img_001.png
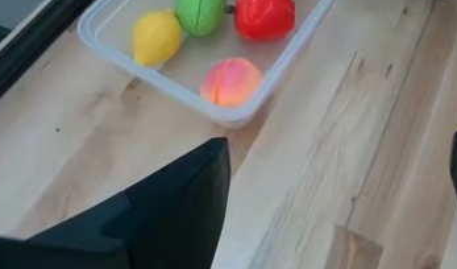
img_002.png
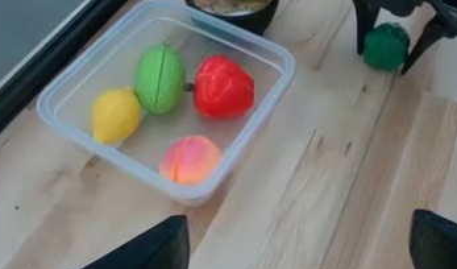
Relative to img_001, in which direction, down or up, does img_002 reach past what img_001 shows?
Up.
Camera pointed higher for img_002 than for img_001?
Yes.
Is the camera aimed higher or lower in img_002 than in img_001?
Higher.
